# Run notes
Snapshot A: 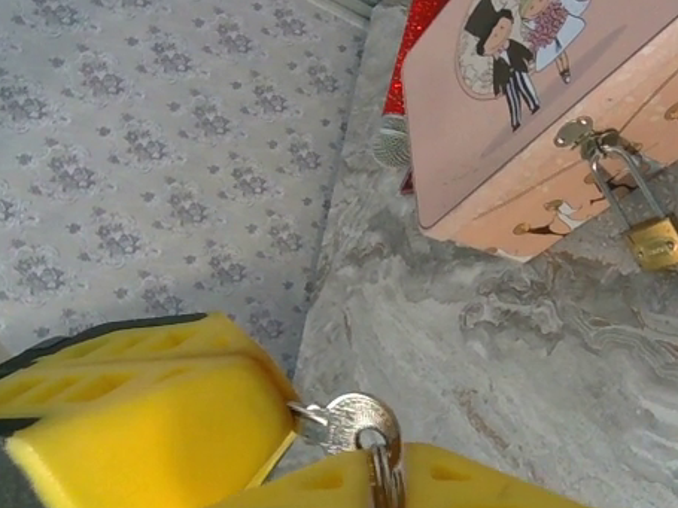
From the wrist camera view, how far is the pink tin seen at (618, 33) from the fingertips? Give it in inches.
roughly 10.1 inches
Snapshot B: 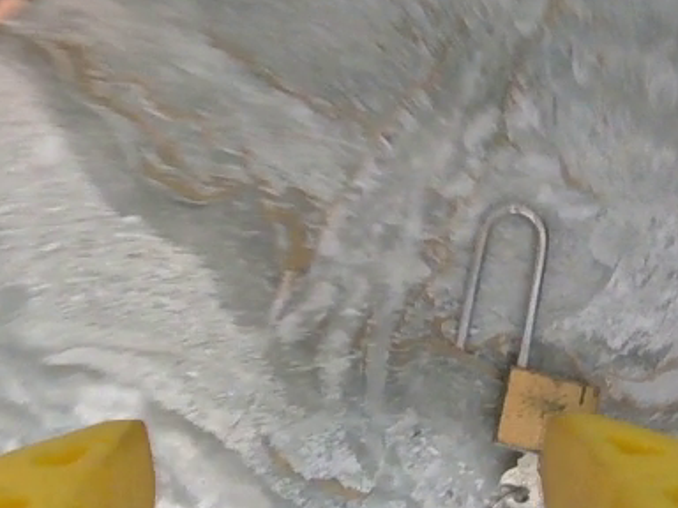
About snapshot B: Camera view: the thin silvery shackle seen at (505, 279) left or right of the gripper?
right
